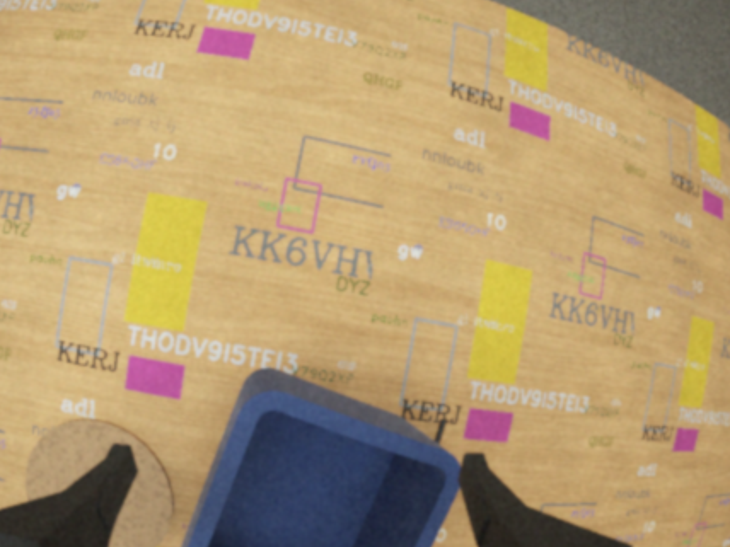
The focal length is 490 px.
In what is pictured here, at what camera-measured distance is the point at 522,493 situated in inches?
10.83

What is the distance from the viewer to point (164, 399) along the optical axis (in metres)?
0.232

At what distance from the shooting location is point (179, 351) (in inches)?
9.27

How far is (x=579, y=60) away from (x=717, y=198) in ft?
0.553

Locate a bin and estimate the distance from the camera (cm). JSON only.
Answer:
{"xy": [316, 493], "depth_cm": 24.3}

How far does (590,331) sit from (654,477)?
13.8 cm

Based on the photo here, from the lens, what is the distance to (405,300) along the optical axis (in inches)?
10.41

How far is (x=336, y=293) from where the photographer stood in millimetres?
256

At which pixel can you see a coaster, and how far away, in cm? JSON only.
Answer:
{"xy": [84, 450], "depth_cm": 21.5}

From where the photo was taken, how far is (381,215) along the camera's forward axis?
26.4 centimetres

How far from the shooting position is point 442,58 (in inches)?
11.04

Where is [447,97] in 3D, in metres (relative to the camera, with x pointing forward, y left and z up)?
(0.279, -0.051, 0.106)

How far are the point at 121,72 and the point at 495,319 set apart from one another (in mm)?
259

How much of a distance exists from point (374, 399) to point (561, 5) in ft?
4.718

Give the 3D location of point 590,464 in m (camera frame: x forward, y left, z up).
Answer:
(0.288, -0.156, -0.126)

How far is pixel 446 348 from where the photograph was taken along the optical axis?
26.8cm
